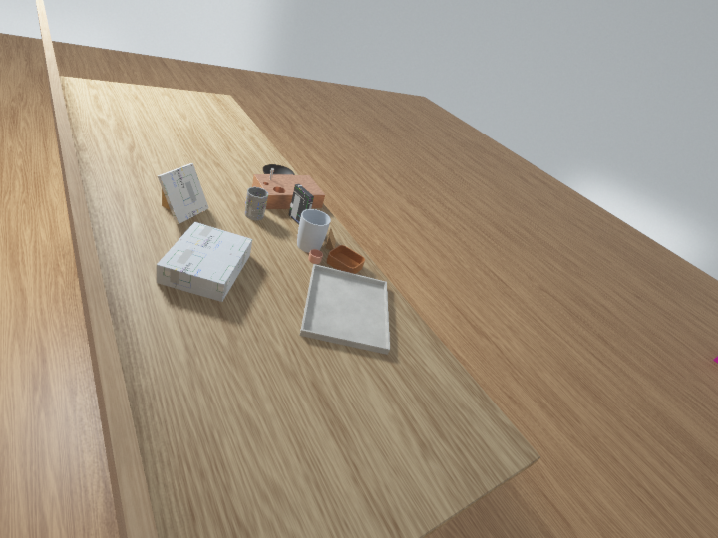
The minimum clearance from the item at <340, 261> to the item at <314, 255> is 1.5 centimetres.
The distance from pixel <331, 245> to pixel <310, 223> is 11.7 centimetres.
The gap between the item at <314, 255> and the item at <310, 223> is 1.1 centimetres.
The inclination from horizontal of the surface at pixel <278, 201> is 90°.
